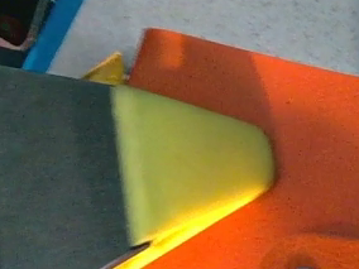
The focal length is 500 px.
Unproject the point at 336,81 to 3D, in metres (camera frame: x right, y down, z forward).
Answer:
(0.037, -0.012, 0.114)

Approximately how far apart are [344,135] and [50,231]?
69mm

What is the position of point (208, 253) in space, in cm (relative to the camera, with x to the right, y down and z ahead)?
(0.7, 2.9, 12.0)

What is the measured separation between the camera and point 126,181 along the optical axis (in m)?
0.104

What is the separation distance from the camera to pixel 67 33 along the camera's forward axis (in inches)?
25.83

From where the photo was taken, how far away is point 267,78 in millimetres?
120

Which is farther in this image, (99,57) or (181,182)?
(99,57)

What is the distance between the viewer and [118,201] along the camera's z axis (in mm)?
103

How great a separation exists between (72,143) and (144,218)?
2.3 cm

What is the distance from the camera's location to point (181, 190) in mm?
106

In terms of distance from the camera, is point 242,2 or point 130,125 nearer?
point 130,125

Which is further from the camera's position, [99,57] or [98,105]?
[99,57]

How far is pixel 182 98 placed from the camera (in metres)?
0.129

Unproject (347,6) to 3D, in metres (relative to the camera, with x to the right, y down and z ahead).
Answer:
(0.144, -0.109, 0.426)

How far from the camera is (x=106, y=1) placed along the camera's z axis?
0.632 meters

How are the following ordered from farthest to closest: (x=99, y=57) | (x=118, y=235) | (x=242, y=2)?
(x=99, y=57) → (x=242, y=2) → (x=118, y=235)

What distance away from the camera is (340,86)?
114 mm

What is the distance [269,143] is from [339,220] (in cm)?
2.5

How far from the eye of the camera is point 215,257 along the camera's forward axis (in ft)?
0.390

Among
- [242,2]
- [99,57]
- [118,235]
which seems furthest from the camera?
[99,57]

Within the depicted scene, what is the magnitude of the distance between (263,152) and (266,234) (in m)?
0.020

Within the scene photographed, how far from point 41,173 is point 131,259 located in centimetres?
2.7

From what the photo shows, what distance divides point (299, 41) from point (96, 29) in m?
0.274
